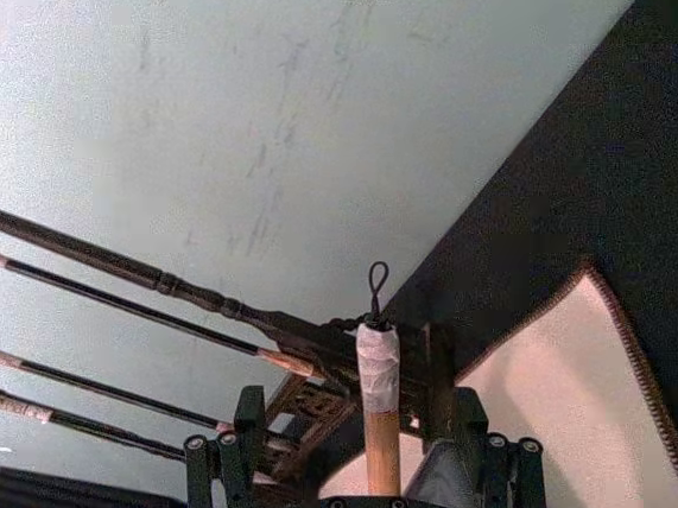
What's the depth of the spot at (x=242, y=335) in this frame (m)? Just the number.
0.576
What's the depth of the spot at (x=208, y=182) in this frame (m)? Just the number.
0.421
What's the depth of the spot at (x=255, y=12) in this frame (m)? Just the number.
0.318
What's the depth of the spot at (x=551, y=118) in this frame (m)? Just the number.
0.325
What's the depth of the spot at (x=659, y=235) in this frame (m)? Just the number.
0.213
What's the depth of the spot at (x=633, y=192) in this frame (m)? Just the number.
0.236
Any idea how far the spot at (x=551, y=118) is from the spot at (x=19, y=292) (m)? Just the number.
0.596
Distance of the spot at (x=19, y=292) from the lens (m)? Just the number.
0.555
